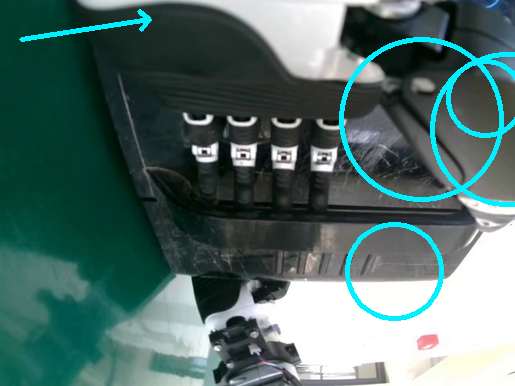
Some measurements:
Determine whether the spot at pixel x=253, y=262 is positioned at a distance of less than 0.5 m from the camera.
yes

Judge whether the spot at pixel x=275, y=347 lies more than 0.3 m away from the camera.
no

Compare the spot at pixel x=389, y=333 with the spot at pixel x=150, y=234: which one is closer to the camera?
spot at pixel x=150, y=234

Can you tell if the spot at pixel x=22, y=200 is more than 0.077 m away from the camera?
yes

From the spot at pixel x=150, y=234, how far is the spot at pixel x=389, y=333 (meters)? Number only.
1.073

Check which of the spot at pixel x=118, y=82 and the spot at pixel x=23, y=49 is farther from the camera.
spot at pixel x=118, y=82

